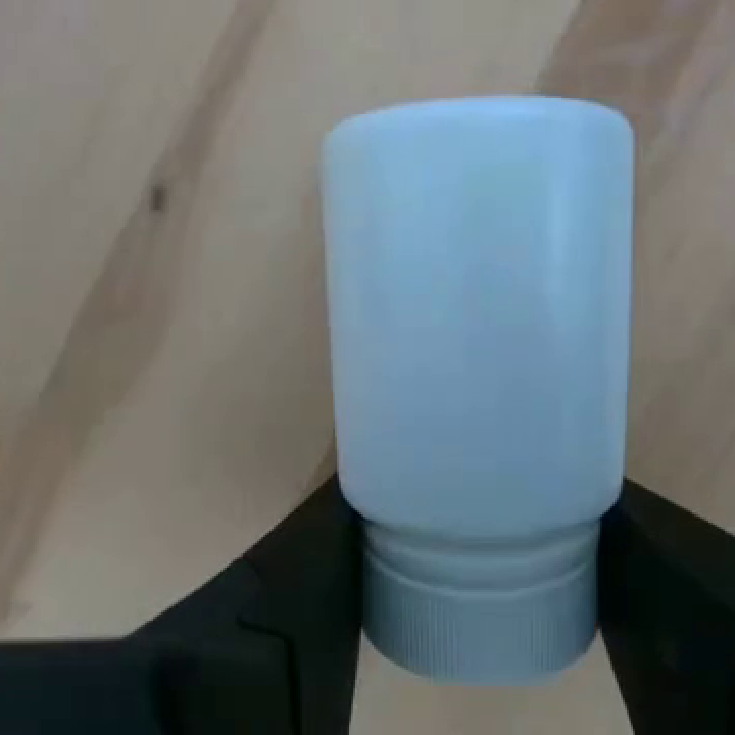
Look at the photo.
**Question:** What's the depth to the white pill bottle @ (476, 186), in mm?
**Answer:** Roughly 72 millimetres.

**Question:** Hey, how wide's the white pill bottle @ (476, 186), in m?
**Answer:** I'd put it at 0.038 metres.

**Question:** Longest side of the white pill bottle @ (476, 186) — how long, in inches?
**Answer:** Roughly 2.7 inches.

